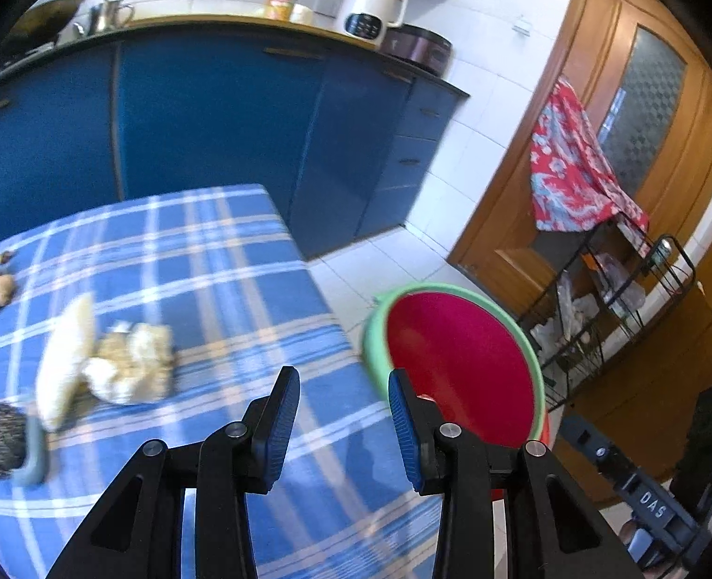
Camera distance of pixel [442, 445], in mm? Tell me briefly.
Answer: Its depth is about 70 millimetres.
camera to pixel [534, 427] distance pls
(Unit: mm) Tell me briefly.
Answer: 256 millimetres.
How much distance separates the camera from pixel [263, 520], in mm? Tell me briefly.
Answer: That's 118 millimetres.
